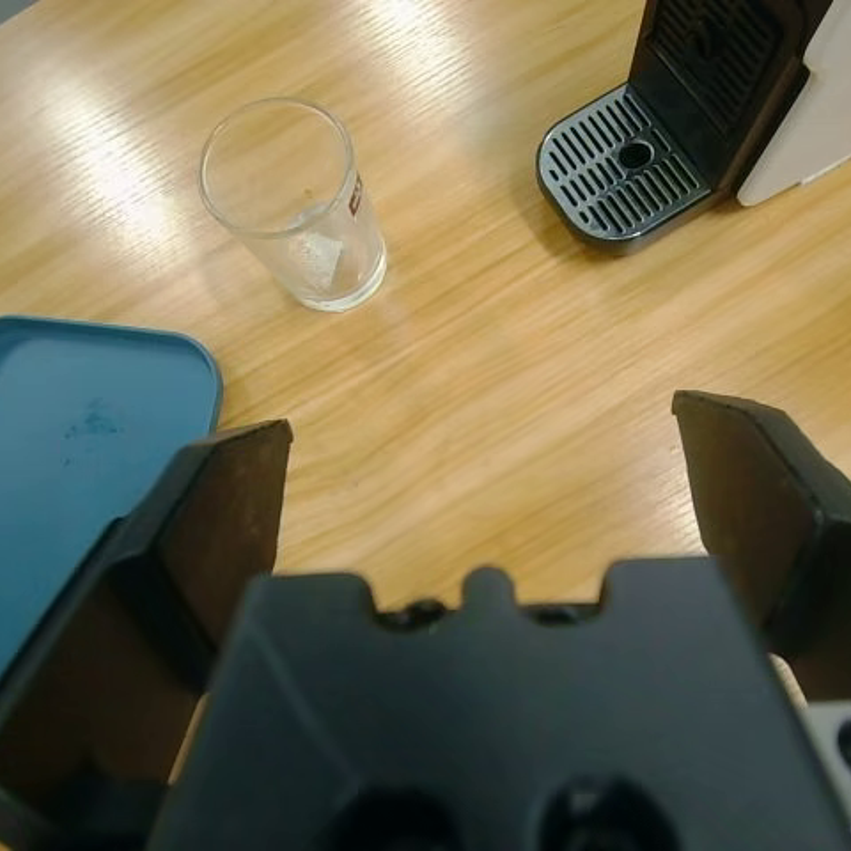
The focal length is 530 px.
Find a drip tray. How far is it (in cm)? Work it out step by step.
Pixel: (619, 178)
Edge pixels: (570, 116), (659, 231)
Size in the image = sqrt((659 - 570)^2 + (231 - 116)^2) = 145 px
Actual size ≈ 8.5 cm
Depth = focal length * actual size / size in the image = 530 * 8.5 / 145 = 31.1 cm
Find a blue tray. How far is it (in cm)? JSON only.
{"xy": [64, 415], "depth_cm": 31.1}
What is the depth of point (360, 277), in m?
0.293
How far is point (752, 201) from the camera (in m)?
0.300
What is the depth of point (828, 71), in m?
0.208
